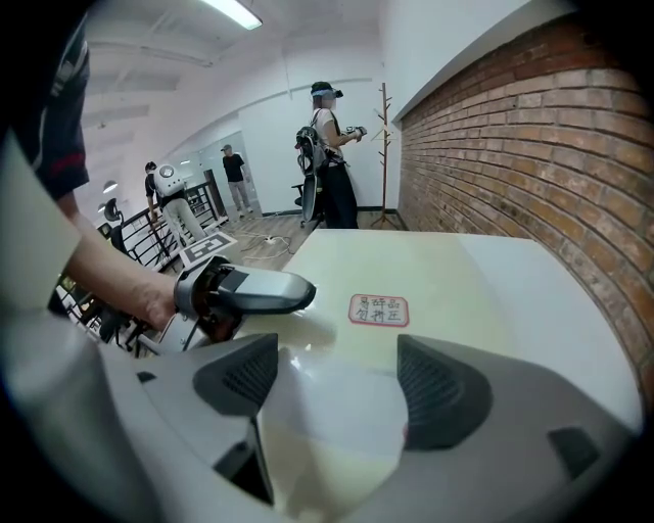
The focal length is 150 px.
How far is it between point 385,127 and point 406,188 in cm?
83.7

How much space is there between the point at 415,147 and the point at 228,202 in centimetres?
380.7

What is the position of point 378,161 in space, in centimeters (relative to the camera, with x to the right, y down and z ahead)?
(75.2, -154.6, 213.6)

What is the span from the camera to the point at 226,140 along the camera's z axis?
7.457 ft

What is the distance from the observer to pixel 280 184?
103.03 inches

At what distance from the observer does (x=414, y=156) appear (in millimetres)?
1397

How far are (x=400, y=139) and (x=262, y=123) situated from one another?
2.307 m

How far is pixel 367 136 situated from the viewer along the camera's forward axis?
195.1 cm

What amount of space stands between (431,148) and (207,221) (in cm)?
424.2

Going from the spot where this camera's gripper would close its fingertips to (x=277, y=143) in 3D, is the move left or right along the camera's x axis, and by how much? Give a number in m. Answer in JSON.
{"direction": "left", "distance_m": 0.925}

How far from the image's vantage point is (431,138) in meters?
0.925

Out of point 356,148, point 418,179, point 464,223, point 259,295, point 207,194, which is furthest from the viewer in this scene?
point 207,194

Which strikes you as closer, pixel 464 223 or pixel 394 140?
pixel 464 223

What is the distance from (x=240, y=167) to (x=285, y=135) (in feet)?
3.668

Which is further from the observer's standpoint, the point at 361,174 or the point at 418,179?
the point at 361,174

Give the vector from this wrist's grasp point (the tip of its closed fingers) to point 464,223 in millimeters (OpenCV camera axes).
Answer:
(759, -257, 586)

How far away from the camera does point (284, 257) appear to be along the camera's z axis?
1635 mm

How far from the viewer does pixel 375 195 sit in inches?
95.94

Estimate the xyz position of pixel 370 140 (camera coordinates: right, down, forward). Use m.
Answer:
(0.604, -1.832, 1.976)

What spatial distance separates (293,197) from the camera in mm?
2715

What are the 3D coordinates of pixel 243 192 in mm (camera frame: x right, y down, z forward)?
(-1853, -1417, 2845)

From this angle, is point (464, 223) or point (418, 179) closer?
point (464, 223)

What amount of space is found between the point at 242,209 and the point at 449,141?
3.661m

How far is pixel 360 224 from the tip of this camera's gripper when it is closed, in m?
2.284

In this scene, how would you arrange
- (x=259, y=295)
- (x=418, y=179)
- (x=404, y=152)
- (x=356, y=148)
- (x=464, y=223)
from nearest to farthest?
(x=259, y=295) → (x=464, y=223) → (x=418, y=179) → (x=404, y=152) → (x=356, y=148)

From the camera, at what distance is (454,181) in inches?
29.40
